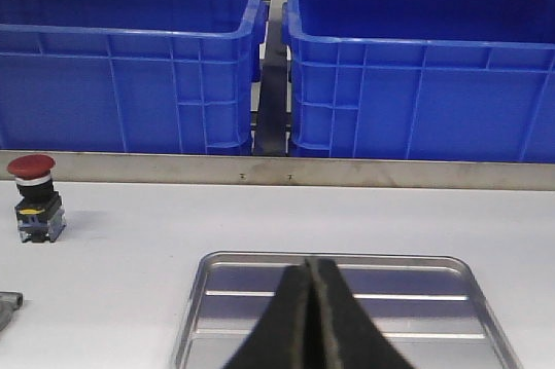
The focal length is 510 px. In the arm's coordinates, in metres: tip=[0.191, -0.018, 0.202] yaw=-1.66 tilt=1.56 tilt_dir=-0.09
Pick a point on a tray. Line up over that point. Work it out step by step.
Tray: at (223, 339)
Where the gripper would land: below the image
Offset right in the image ≈ -0.053 m
Offset up in the image ≈ 0.201 m
Image right, in the arm's axes = (cos(yaw), sin(yaw)) = (cos(-1.66), sin(-1.66)) = (-0.089, -0.996)
Image up, in the arm's axes = (-sin(yaw), cos(yaw)) = (0.996, -0.089)
Move = offset right × image right + offset up × image up = -0.053 × (-0.089, -0.996) + 0.201 × (0.996, -0.089) = (0.205, 0.035) m
Target = tip + move = (0.191, -0.018) + (0.205, 0.035) = (0.396, 0.017) m
Distance to move = √(0.205² + 0.035²) = 0.208 m
Lined up to begin with (within 0.02 m)? 0.208 ≥ 0.02, so no
